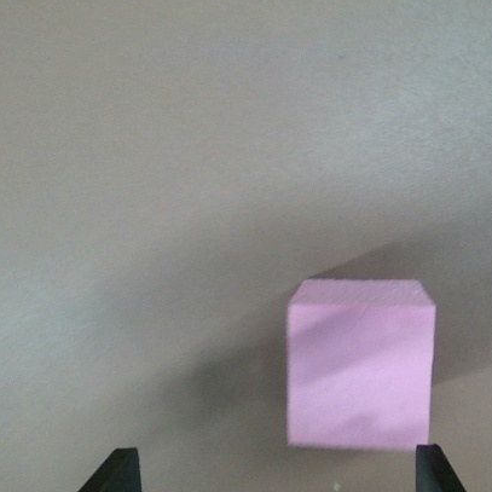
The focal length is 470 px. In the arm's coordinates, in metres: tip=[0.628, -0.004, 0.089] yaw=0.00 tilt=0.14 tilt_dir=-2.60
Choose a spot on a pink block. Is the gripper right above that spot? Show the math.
Pink block: pixel (360, 365)
Spot straight below the gripper: (291, 412)
Error right in the picture ≈ 0.029 m
Error up in the picture ≈ 0.021 m
Picture right, in the arm's axes = (cos(yaw), sin(yaw)) = (cos(0.00), sin(0.00)) = (1.000, 0.000)
Picture up, in the arm's axes = (-sin(yaw), cos(yaw)) = (0.000, 1.000)
Move = error right × picture right + error up × picture up = 0.029 × (1.000, 0.000) + 0.021 × (0.000, 1.000) = (0.029, 0.021) m
Goal = tip + move = (0.628, -0.004) + (0.029, 0.021) = (0.657, 0.017) m
Distance to move = √(0.029² + 0.021²) = 0.036 m
Lined up (within 0.02 m)? 0.036 ≥ 0.02, so no
